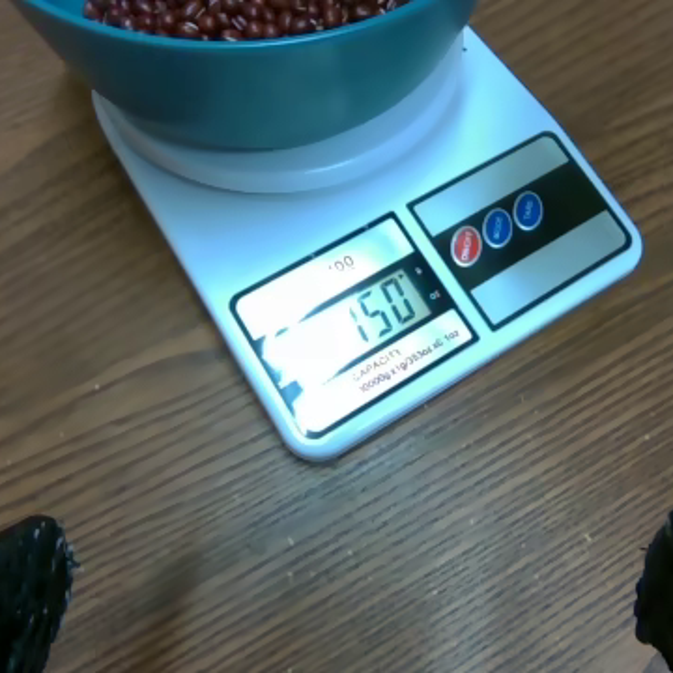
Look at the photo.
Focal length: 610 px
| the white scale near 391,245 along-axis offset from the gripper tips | 0.14 metres. |
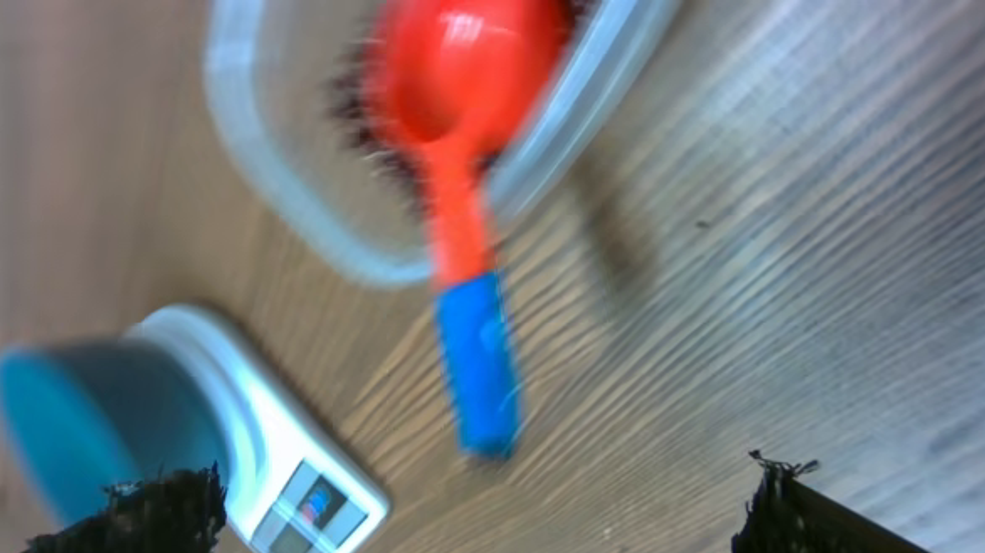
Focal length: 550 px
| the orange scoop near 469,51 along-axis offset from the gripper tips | 0.10 metres. |
